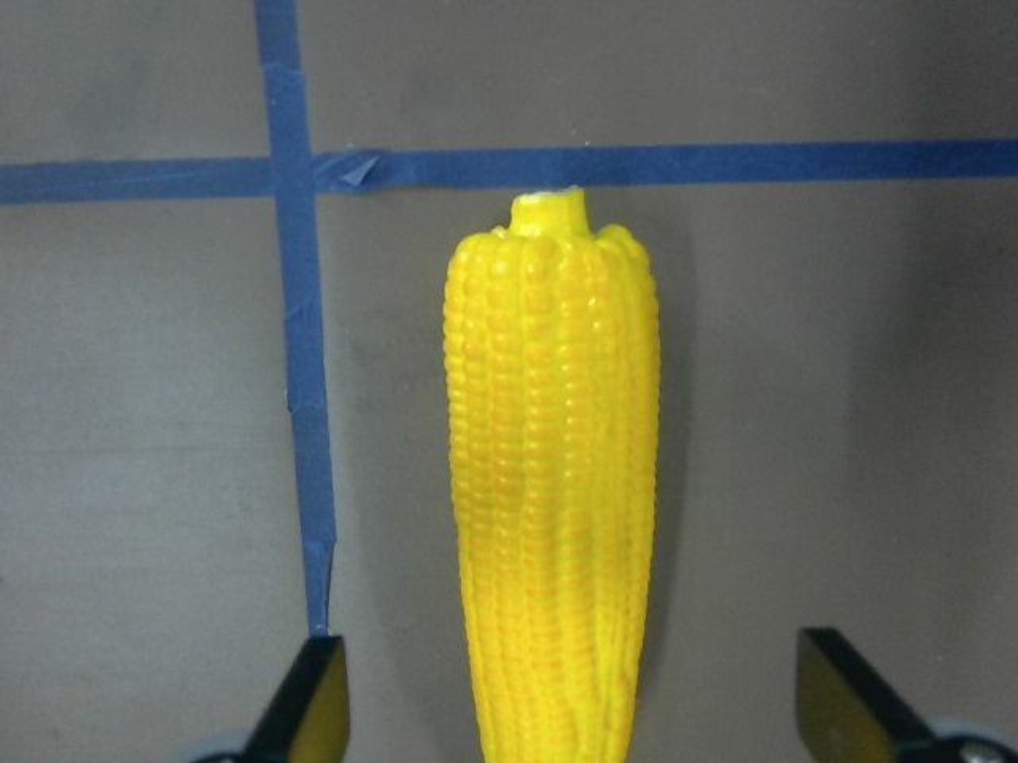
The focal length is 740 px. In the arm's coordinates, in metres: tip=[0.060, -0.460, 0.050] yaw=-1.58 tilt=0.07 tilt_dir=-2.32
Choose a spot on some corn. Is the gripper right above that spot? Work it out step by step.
Corn: at (552, 348)
Where the gripper would land: (559, 615)
Gap right in the image ≈ -0.002 m
Gap up in the image ≈ 0.064 m
Image right, in the arm's axes = (cos(yaw), sin(yaw)) = (cos(-1.58), sin(-1.58)) = (-0.009, -1.000)
Image up, in the arm's axes = (-sin(yaw), cos(yaw)) = (1.000, -0.009)
Move = gap right · image right + gap up · image up = -0.002 · (-0.009, -1.000) + 0.064 · (1.000, -0.009) = (0.064, 0.001) m
Target = tip + move = (0.060, -0.460) + (0.064, 0.001) = (0.124, -0.459) m
Distance to move = √(0.064² + 0.001²) = 0.064 m
Lined up (within 0.02 m)? 0.064 ≥ 0.02, so no
